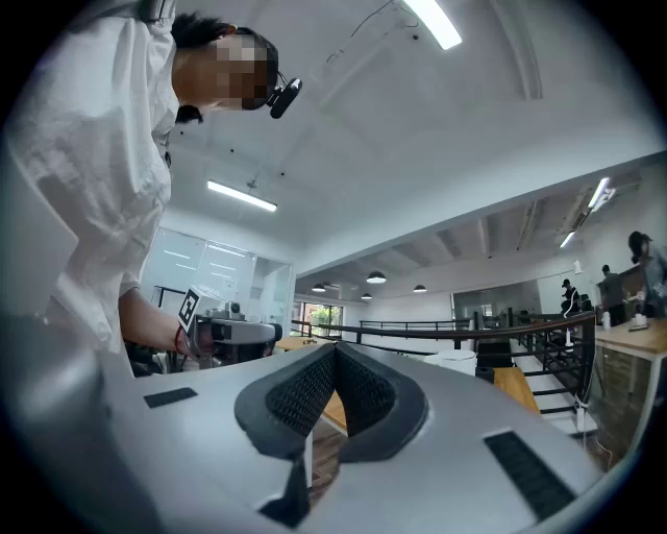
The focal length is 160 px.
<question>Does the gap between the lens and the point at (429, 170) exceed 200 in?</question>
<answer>no</answer>
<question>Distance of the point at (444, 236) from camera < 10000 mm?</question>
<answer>yes</answer>
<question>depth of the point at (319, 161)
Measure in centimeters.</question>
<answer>Approximately 265.1 cm.</answer>
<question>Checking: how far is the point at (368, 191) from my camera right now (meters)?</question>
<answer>2.693 m or so.</answer>
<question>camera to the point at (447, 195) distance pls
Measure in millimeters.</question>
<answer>I'd say 1564 mm.</answer>
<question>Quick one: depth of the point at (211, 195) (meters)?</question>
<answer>Approximately 3.005 m.</answer>
